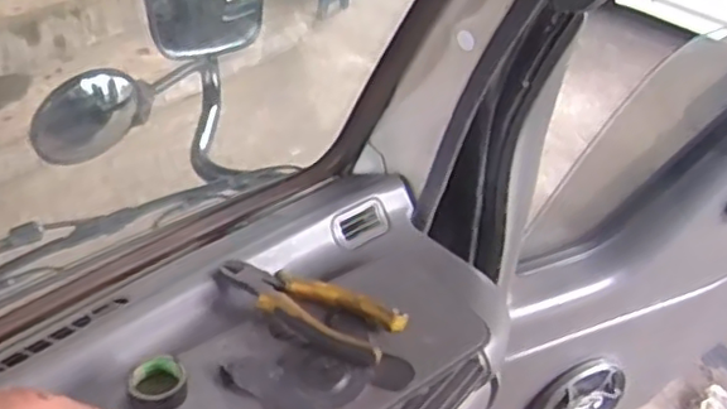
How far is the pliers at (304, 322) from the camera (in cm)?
60.5
